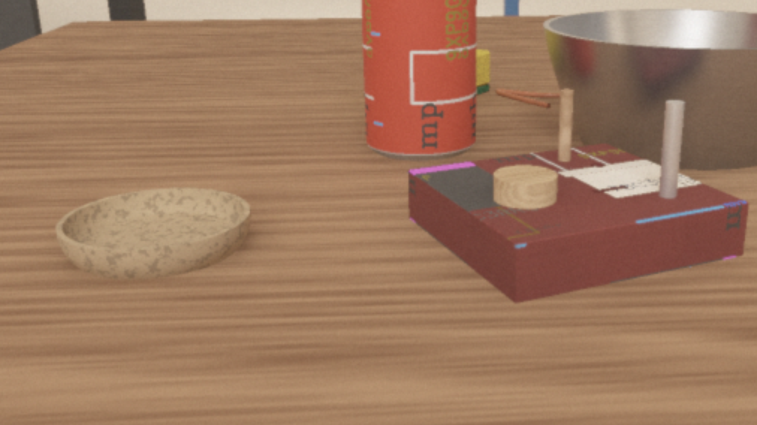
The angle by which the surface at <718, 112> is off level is 69 deg.
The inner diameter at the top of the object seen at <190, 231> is 74 millimetres.
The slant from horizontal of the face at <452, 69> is 90 deg.
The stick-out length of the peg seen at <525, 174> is 10 millimetres.
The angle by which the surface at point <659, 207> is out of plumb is 90 deg.
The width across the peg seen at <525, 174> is 26 millimetres.
